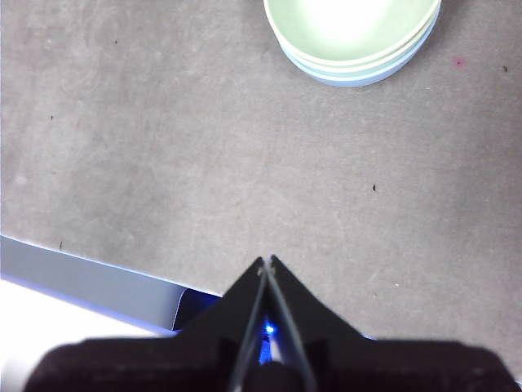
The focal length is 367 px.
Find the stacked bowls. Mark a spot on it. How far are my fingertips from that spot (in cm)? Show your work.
Where the fingertips would meet: at (267, 265), depth ≈ 13.4 cm
Stacked bowls: at (352, 36), depth ≈ 35.7 cm
Ahead = object depth - fingertip depth = 35.7 - 13.4 = 22.3 cm
Right of the fingertips ≈ 8.3 cm
Down from the fingertips ≈ -17.8 cm
Total distance = sqrt(ahead^2 + right^2 + down^2) = sqrt(22.3^2 + 8.3^2 + (-17.8)^2) = 29.7 cm
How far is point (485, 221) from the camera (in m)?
0.303
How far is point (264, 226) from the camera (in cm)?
35.8
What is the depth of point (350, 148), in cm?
34.5
